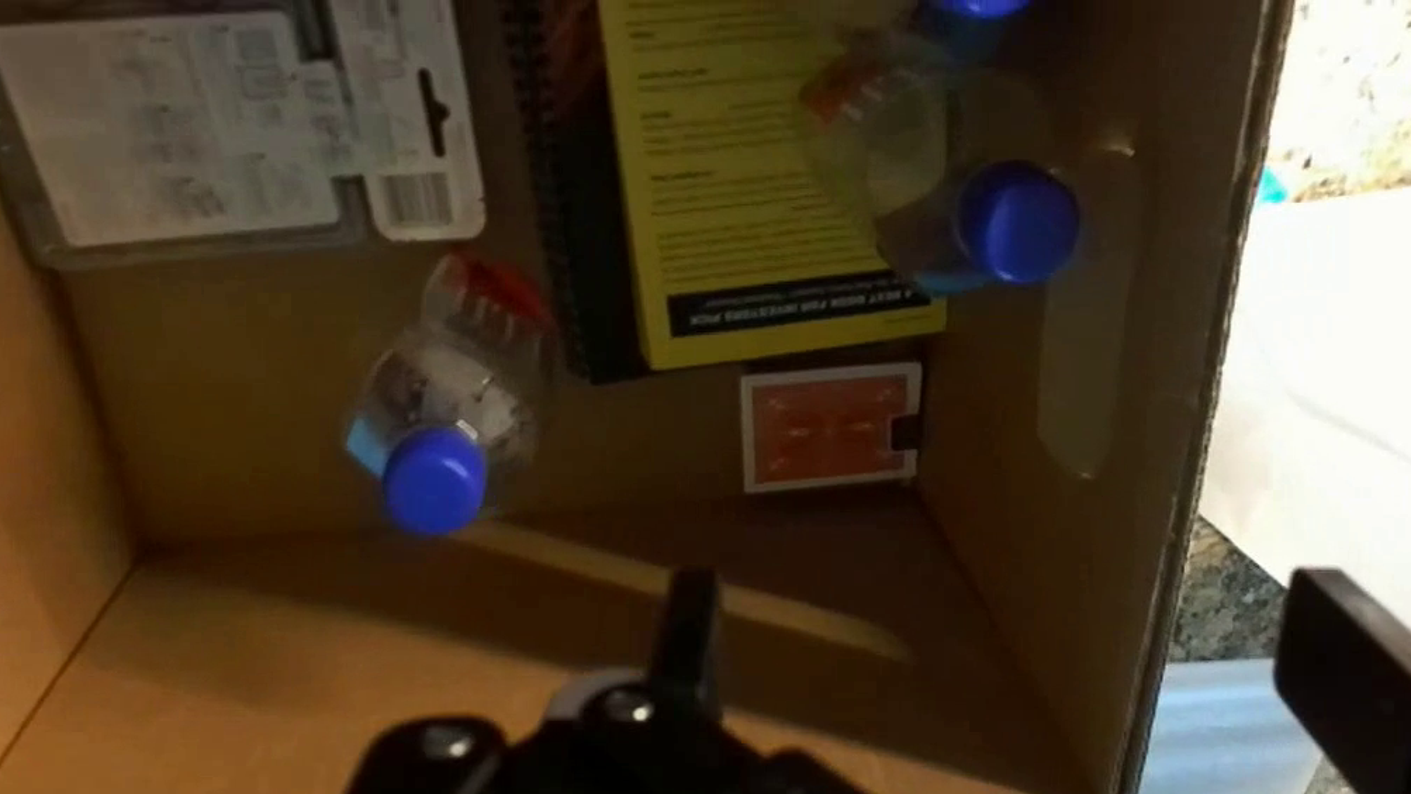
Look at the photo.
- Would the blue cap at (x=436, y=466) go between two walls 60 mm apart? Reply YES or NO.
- YES.
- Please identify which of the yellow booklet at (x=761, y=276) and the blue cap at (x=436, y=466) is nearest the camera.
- The blue cap.
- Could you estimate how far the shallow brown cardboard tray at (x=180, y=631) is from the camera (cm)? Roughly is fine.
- Around 44 cm.
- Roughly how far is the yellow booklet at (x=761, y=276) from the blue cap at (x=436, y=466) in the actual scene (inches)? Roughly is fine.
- Around 7 in.
